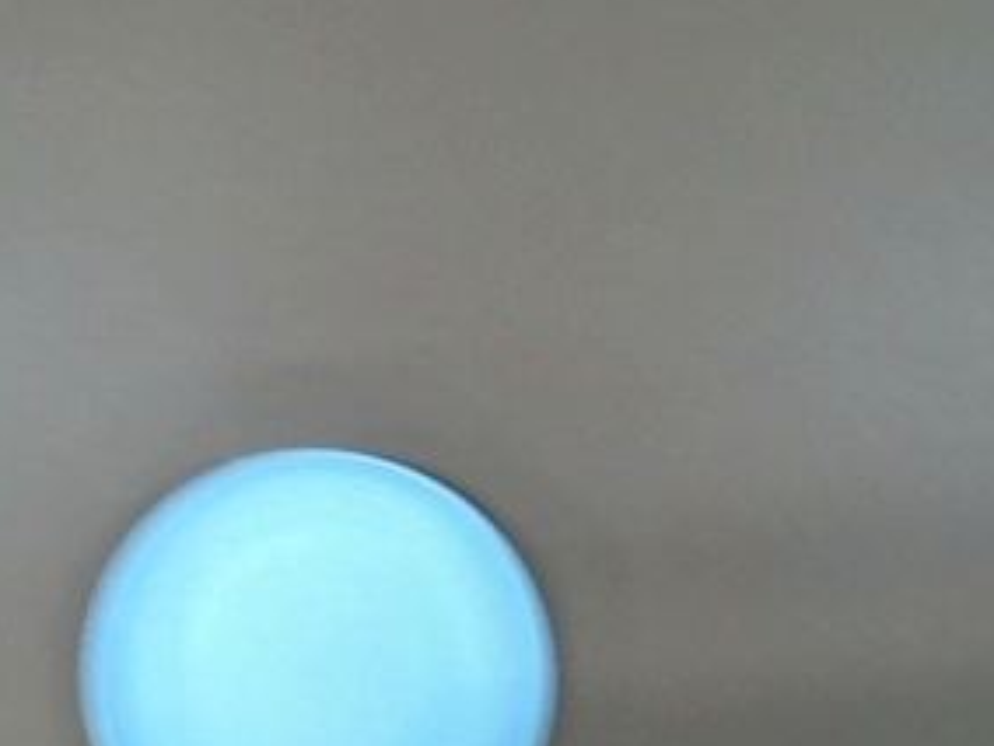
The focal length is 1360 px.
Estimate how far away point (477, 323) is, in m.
0.60
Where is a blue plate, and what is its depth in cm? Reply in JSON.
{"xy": [316, 681], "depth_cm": 60.2}
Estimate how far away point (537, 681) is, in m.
0.59
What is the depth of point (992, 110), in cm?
60.1
